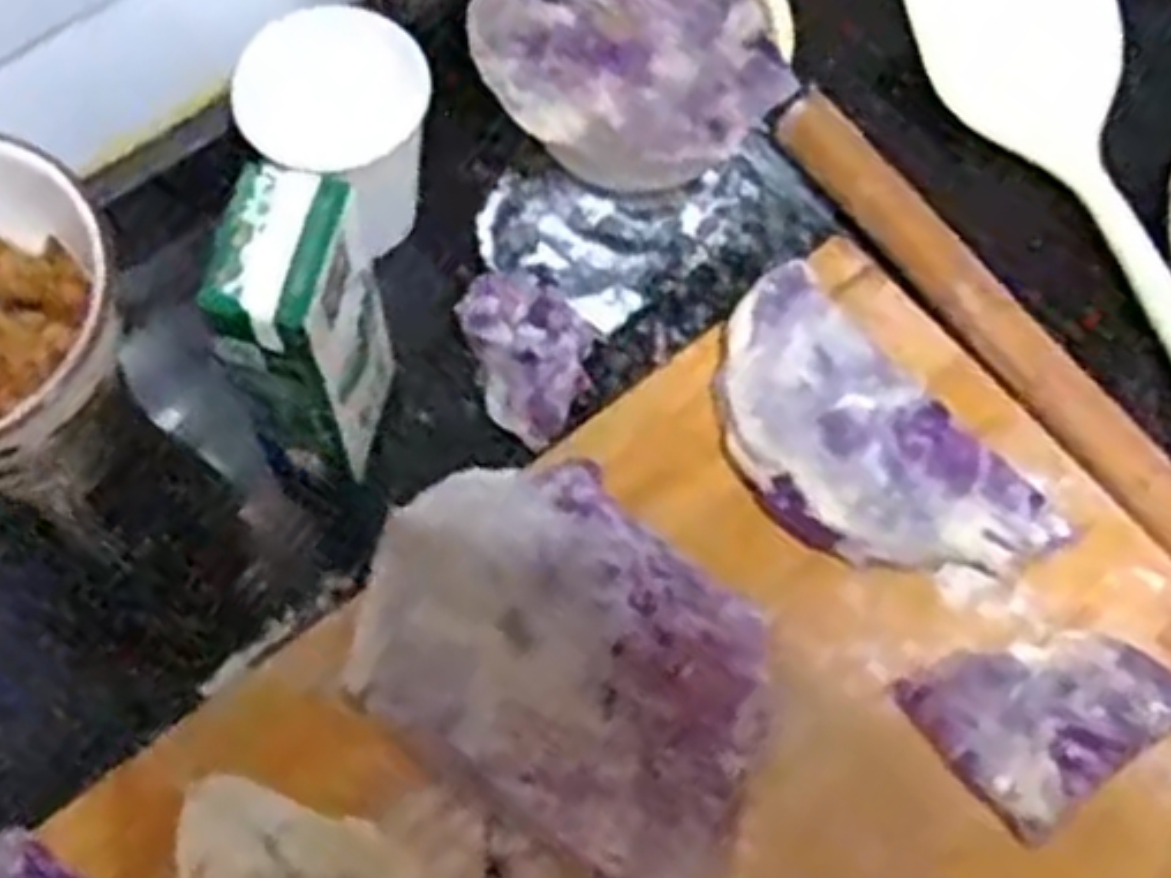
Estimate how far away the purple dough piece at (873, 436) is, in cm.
57.7
